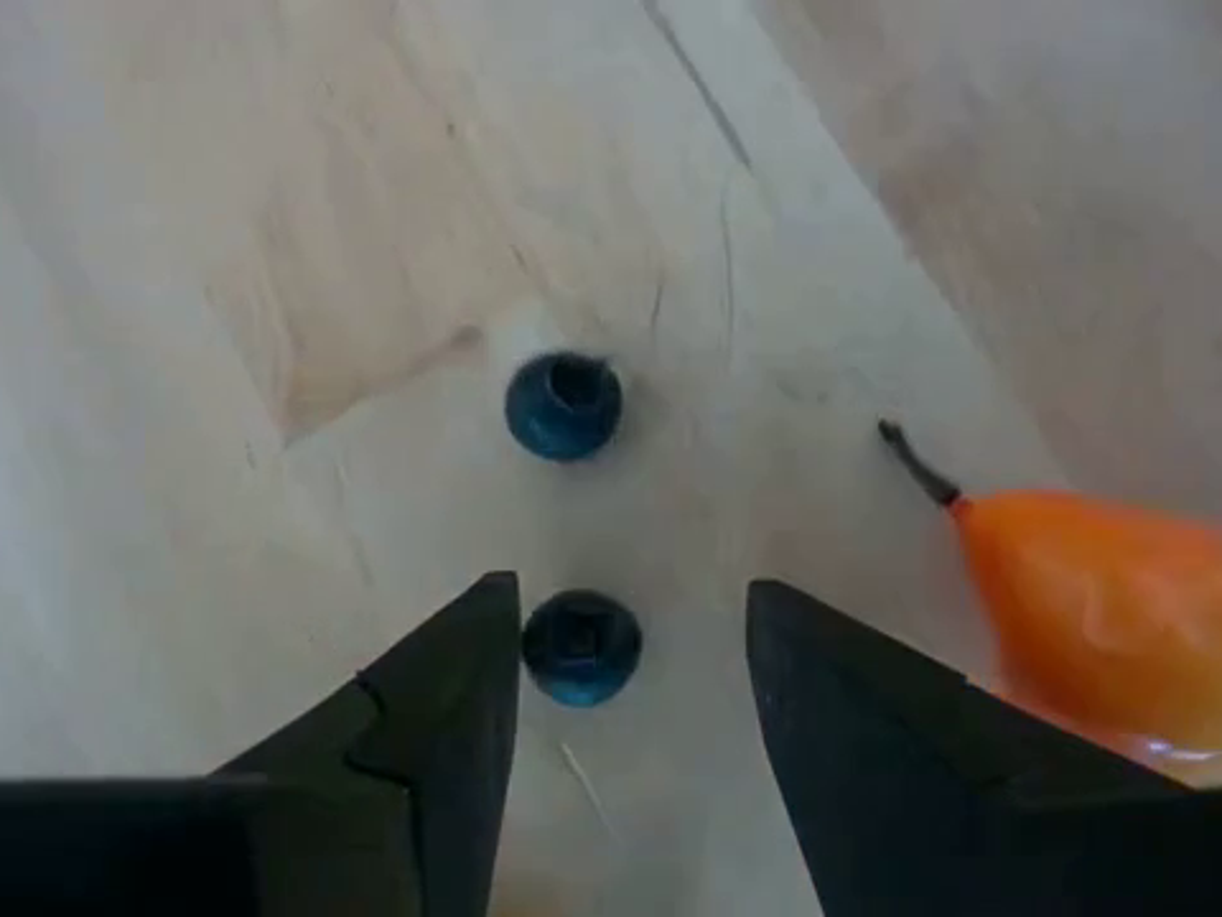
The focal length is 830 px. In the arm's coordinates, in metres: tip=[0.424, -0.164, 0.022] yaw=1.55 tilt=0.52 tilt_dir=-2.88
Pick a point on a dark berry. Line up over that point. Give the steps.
Dark berry: pixel (579, 643)
Spot straight below the gripper: (635, 610)
Offset right in the picture ~ -0.007 m
Offset up in the picture ~ -0.004 m
Picture right, in the arm's axes = (cos(yaw), sin(yaw)) = (cos(1.55), sin(1.55)) = (0.021, 1.000)
Picture up, in the arm's axes = (-sin(yaw), cos(yaw)) = (-1.000, 0.021)
Move = offset right * picture right + offset up * picture up = -0.007 * (0.021, 1.000) + (-0.004) * (-1.000, 0.021) = (0.004, -0.007) m
Target = tip + move = (0.424, -0.164) + (0.004, -0.007) = (0.428, -0.171) m
Length of the move = sqrt(0.004**2 + (-0.007)**2) = 0.008 m
Lined up to begin with (within 0.02 m)? 0.008 < 0.02, so yes
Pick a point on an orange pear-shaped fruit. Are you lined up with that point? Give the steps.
Orange pear-shaped fruit: pixel (1151, 625)
Spot straight below the gripper: (635, 610)
Offset right in the picture ~ 0.053 m
Offset up in the picture ~ -0.001 m
Picture right, in the arm's axes = (cos(yaw), sin(yaw)) = (cos(1.55), sin(1.55)) = (0.021, 1.000)
Picture up, in the arm's axes = (-sin(yaw), cos(yaw)) = (-1.000, 0.021)
Move = offset right * picture right + offset up * picture up = 0.053 * (0.021, 1.000) + (-0.001) * (-1.000, 0.021) = (0.002, 0.053) m
Target = tip + move = (0.424, -0.164) + (0.002, 0.053) = (0.426, -0.111) m
Length of the move = sqrt(0.002**2 + 0.053**2) = 0.053 m
Lined up (within 0.02 m)? 0.053 >= 0.02, so no
